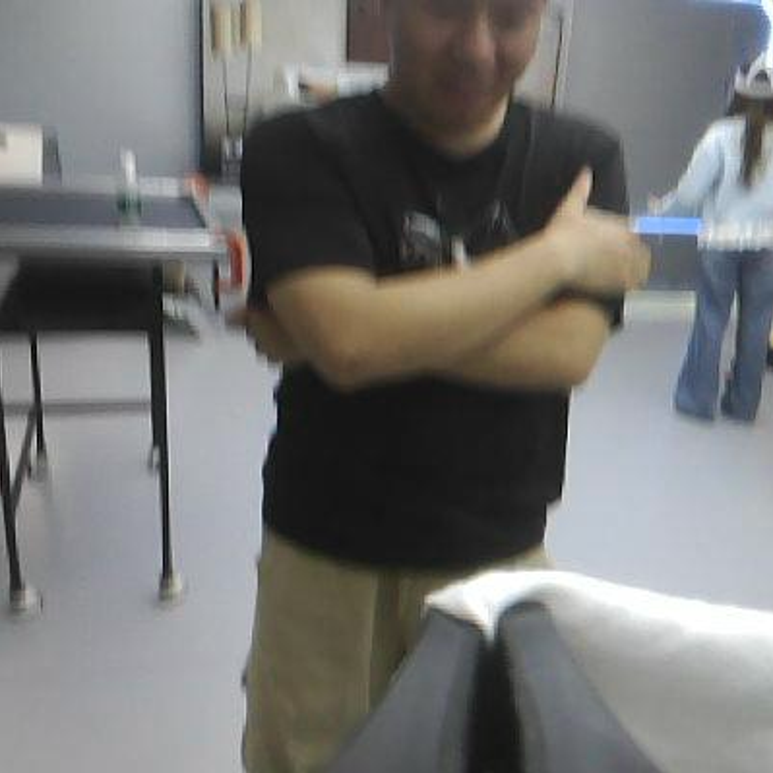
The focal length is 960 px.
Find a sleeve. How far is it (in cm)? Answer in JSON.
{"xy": [303, 217], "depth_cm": 79.6}
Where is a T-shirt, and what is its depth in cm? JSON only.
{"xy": [423, 473], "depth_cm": 93.3}
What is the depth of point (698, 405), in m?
4.115
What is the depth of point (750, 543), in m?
3.024
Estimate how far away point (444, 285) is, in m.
0.785
